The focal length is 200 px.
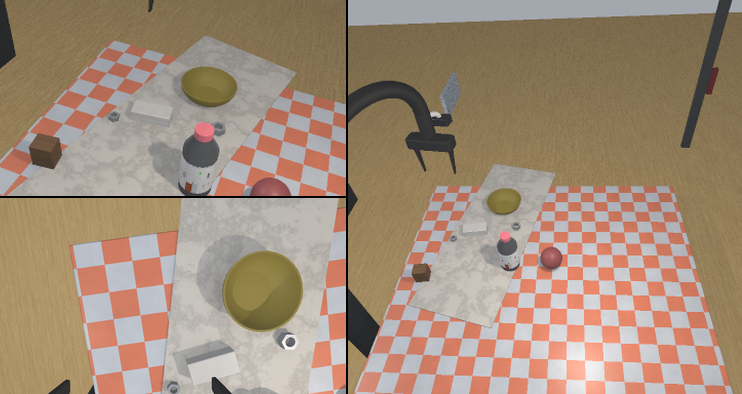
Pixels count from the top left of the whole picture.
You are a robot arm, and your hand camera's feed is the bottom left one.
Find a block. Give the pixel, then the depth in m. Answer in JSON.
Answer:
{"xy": [212, 365], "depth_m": 0.317}

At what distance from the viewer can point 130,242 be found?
1.042 ft

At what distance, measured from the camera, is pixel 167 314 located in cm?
33.2

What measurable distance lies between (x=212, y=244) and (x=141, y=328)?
183 mm

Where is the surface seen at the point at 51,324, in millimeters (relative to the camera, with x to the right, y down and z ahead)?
(-714, 165, 1100)

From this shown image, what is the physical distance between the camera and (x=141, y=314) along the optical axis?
328 millimetres

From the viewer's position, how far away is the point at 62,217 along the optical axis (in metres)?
1.065

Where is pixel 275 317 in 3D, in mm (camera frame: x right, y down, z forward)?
(162, 35, 325)

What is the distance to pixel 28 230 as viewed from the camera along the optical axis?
3.452ft

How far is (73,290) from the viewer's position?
1.099 meters

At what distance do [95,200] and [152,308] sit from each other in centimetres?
101.9

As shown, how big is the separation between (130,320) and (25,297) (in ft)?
3.547

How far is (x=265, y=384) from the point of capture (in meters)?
0.355

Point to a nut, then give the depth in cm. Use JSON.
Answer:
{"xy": [175, 391], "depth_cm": 33.4}

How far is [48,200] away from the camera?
105.2 centimetres

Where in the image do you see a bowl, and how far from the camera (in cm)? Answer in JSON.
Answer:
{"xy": [262, 291], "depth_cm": 33.8}
